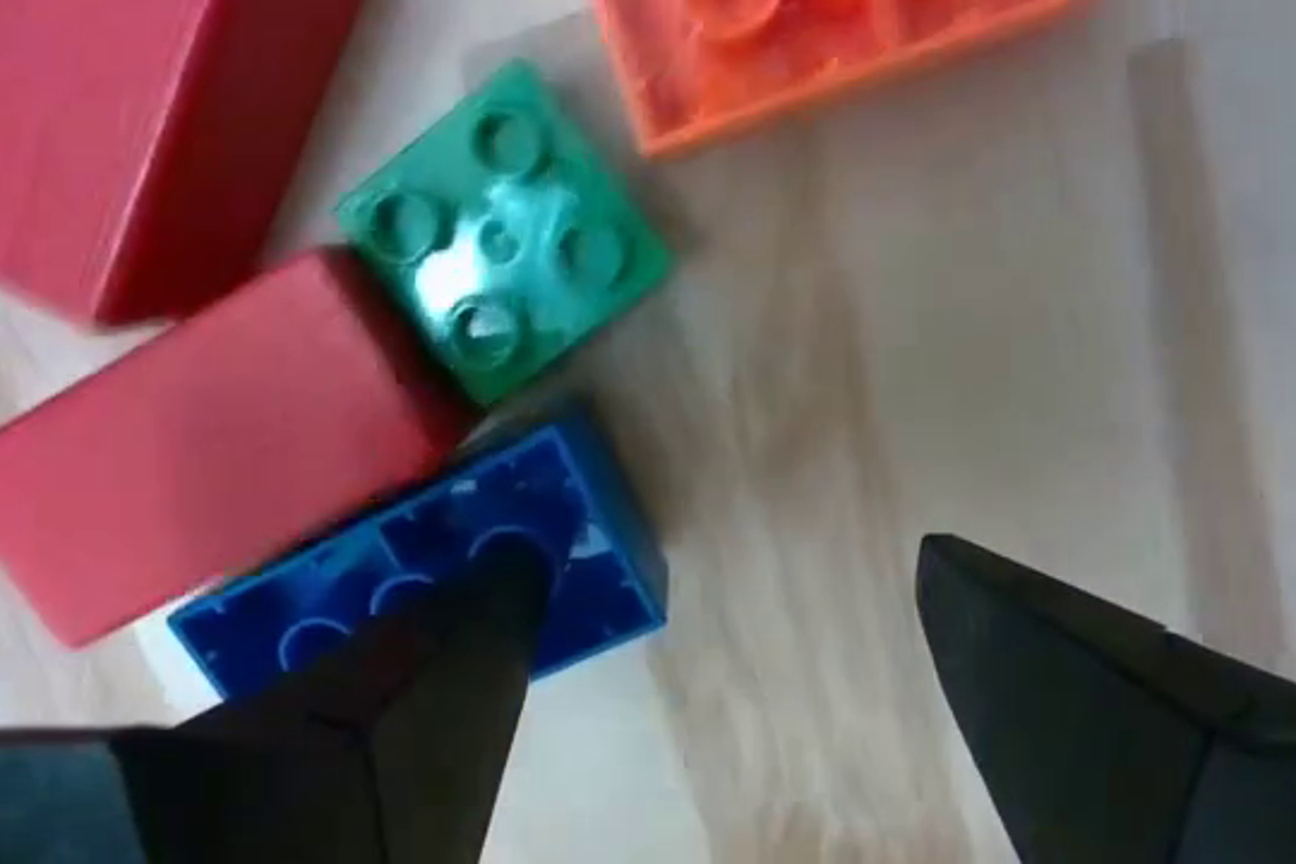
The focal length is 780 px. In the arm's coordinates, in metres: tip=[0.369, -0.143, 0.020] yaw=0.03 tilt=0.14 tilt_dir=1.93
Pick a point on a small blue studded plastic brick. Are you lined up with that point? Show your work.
Small blue studded plastic brick: at (560, 502)
Going straight down, the gripper lands at: (721, 535)
Error right in the picture ≈ -0.022 m
Error up in the picture ≈ 0.012 m
Picture right, in the arm's axes = (cos(yaw), sin(yaw)) = (cos(0.03), sin(0.03)) = (1.000, 0.030)
Picture up, in the arm's axes = (-sin(yaw), cos(yaw)) = (-0.030, 1.000)
Move = error right × picture right + error up × picture up = -0.022 × (1.000, 0.030) + 0.012 × (-0.030, 1.000) = (-0.022, 0.011) m
Target = tip + move = (0.369, -0.143) + (-0.022, 0.011) = (0.347, -0.132) m
Length of the move = √((-0.022)² + 0.011²) = 0.025 m
Lined up (within 0.02 m)? 0.025 ≥ 0.02, so no
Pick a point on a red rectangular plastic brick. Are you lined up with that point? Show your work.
Red rectangular plastic brick: at (178, 478)
Going straight down, the gripper lands at: (721, 535)
Error right in the picture ≈ -0.067 m
Error up in the picture ≈ 0.017 m
Picture right, in the arm's axes = (cos(yaw), sin(yaw)) = (cos(0.03), sin(0.03)) = (1.000, 0.030)
Picture up, in the arm's axes = (-sin(yaw), cos(yaw)) = (-0.030, 1.000)
Move = error right × picture right + error up × picture up = -0.067 × (1.000, 0.030) + 0.017 × (-0.030, 1.000) = (-0.068, 0.015) m
Target = tip + move = (0.369, -0.143) + (-0.068, 0.015) = (0.301, -0.128) m
Length of the move = √((-0.068)² + 0.015²) = 0.070 m
Lined up (within 0.02 m)? 0.070 ≥ 0.02, so no
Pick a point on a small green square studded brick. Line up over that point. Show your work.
Small green square studded brick: at (507, 229)
Going straight down, the gripper lands at: (721, 535)
Error right in the picture ≈ -0.027 m
Error up in the picture ≈ 0.047 m
Picture right, in the arm's axes = (cos(yaw), sin(yaw)) = (cos(0.03), sin(0.03)) = (1.000, 0.030)
Picture up, in the arm's axes = (-sin(yaw), cos(yaw)) = (-0.030, 1.000)
Move = error right × picture right + error up × picture up = -0.027 × (1.000, 0.030) + 0.047 × (-0.030, 1.000) = (-0.028, 0.046) m
Target = tip + move = (0.369, -0.143) + (-0.028, 0.046) = (0.341, -0.097) m
Length of the move = √((-0.028)² + 0.046²) = 0.054 m
Lined up already (within 0.02 m)? 0.054 ≥ 0.02, so no
